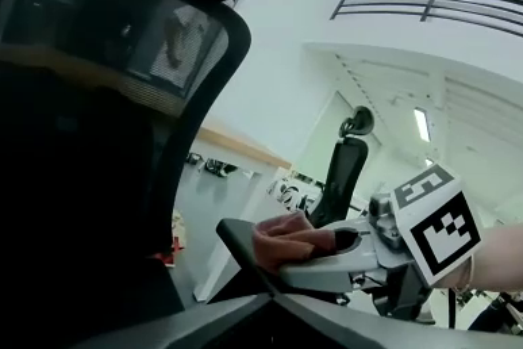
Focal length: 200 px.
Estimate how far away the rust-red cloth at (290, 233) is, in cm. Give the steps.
Physical size ≈ 4.9 cm
Endpoints: (284, 215), (299, 260)
Size in pixels = √((299 - 284)² + (260 - 215)²) = 47 px
Depth = focal length · physical size / size in pixels = 200 · 4.9 / 47 = 20.9 cm
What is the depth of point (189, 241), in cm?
122.5
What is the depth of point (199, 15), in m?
0.28
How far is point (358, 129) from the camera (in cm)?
101.8
